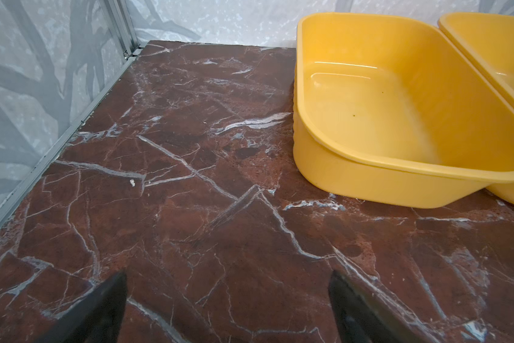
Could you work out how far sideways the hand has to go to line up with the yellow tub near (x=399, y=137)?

Right by 19.2 cm.

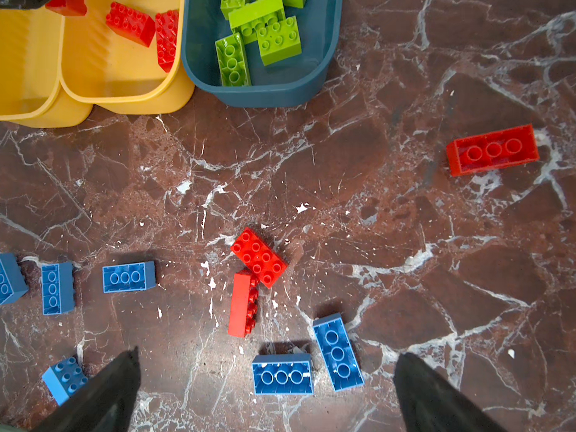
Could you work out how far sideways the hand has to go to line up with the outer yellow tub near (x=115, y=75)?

Left by 20.7 cm.

